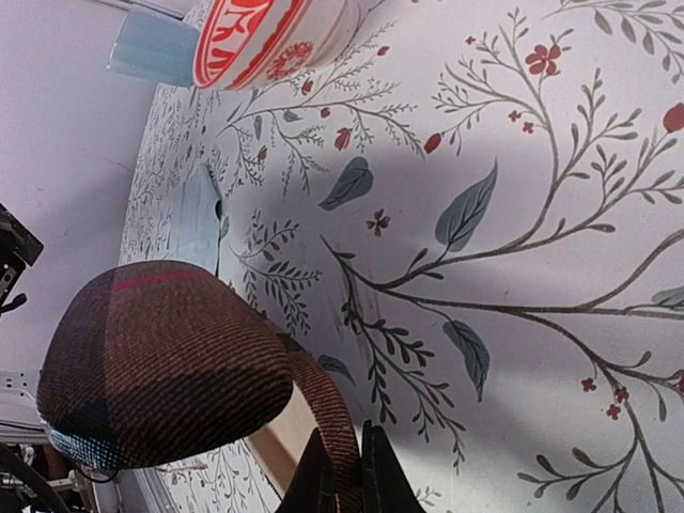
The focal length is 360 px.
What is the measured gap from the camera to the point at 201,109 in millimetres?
346

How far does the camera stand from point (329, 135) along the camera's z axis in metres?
0.174

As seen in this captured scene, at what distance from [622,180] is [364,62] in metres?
0.128

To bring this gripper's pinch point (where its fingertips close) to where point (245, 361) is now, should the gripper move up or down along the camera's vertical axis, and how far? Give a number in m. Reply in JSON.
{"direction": "up", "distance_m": 0.028}

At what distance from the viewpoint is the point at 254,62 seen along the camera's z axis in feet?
0.448

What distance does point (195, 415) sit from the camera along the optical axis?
0.067m

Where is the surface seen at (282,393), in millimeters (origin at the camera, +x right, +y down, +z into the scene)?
(-15, 34, 83)

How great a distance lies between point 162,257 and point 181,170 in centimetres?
9.8

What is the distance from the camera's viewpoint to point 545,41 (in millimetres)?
95

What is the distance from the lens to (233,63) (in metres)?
0.132

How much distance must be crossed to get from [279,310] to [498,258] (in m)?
0.120

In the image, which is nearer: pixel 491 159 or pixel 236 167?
pixel 491 159

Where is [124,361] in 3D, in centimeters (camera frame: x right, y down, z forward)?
(-4.8, 2.3, 6.7)

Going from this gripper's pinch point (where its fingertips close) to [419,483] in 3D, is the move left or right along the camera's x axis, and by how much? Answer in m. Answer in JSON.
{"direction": "right", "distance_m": 0.026}

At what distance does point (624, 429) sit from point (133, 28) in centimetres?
45.6

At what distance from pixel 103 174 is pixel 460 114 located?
0.788m

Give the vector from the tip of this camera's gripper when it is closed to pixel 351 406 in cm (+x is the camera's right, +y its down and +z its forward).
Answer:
(0.2, 1.0, 4.8)

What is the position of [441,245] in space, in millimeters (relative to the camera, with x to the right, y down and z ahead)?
(33, -3, 121)

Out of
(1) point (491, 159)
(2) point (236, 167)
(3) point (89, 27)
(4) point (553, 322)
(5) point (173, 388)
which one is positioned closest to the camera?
(5) point (173, 388)

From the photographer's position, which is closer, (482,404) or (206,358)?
(206,358)

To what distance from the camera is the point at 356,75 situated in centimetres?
16.5

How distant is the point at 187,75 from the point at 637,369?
44.8 centimetres

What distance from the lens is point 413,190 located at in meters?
0.132

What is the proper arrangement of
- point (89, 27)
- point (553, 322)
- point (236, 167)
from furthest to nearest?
point (89, 27) > point (236, 167) > point (553, 322)

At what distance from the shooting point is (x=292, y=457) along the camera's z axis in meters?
0.153

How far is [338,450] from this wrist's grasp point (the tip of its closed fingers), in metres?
0.012

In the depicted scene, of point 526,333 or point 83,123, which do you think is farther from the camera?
point 83,123
